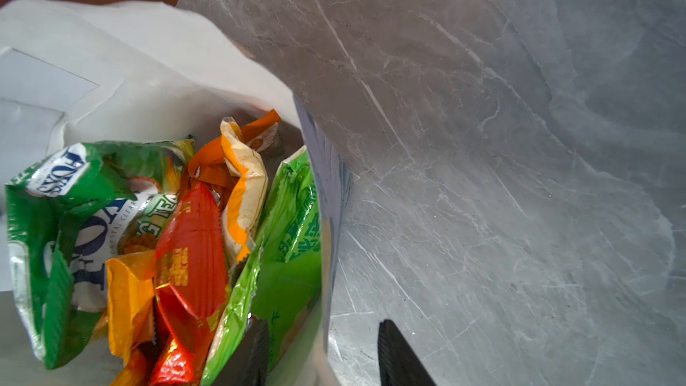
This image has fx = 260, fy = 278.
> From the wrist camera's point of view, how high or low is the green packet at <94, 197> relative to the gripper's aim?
I'd say 2.4 centimetres up.
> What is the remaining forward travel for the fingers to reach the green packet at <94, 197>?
Roughly 5.3 centimetres.
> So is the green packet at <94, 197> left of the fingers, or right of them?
Hmm, left.
